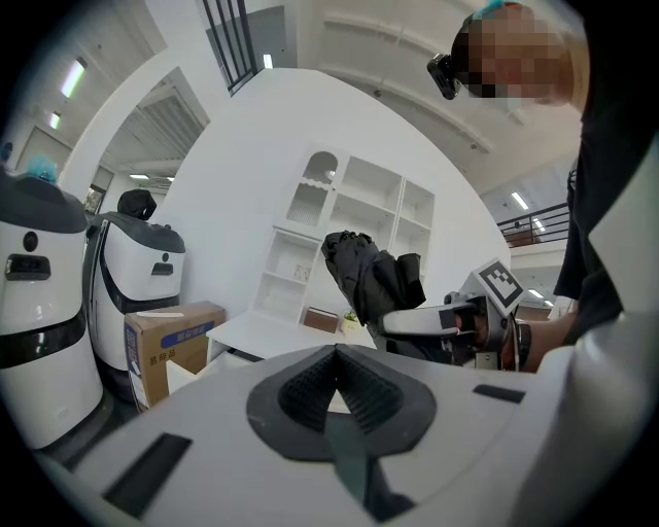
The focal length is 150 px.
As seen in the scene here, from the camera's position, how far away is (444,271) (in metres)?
1.257

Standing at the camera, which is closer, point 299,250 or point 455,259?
point 299,250

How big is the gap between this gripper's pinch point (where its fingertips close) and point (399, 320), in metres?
0.075

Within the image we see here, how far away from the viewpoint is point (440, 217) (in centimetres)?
129.7

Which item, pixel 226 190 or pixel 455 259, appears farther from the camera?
pixel 455 259

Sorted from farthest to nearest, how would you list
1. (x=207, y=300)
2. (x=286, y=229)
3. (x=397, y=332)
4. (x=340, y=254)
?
(x=207, y=300) → (x=286, y=229) → (x=340, y=254) → (x=397, y=332)

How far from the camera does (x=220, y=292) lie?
1.004 metres

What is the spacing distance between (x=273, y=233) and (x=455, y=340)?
886 millimetres

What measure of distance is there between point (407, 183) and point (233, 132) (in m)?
1.708

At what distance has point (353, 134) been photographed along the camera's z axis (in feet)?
4.043

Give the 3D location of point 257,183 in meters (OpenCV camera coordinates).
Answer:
(-0.594, -0.641, 1.094)

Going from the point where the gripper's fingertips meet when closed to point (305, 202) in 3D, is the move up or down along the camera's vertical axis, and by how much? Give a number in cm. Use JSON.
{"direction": "up", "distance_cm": 41.6}

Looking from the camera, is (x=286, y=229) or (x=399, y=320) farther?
(x=286, y=229)

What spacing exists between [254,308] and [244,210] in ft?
2.458

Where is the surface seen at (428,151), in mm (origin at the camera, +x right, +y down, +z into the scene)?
(1093, -1270, 1366)

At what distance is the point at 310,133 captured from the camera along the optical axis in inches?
46.41

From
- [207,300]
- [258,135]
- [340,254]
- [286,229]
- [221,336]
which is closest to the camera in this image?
[340,254]

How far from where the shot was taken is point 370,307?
0.179 m

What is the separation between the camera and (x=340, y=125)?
1.226m

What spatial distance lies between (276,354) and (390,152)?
69.99 inches

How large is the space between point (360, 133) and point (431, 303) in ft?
5.694

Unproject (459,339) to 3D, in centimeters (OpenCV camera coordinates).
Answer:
(14.1, 8.4, 13.3)

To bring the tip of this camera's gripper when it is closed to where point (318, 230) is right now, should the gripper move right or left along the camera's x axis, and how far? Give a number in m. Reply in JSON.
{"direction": "left", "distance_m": 0.084}

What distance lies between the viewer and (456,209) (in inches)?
52.95

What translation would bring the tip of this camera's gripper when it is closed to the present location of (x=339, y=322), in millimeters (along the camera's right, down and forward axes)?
(40, 355, 923)

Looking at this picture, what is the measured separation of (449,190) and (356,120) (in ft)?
4.032

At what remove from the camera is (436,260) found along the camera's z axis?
1.250m
